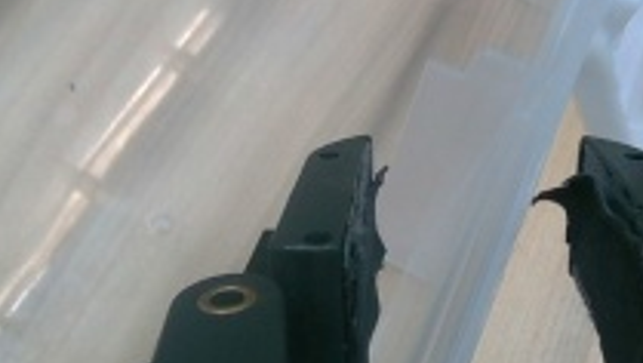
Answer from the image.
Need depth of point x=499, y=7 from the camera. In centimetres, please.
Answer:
Approximately 24.7 cm
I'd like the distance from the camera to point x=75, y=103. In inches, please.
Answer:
Approximately 8.4 in
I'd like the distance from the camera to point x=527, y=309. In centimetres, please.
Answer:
Approximately 19.5 cm
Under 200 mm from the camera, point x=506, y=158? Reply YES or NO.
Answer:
YES
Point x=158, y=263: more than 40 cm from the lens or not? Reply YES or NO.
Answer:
NO
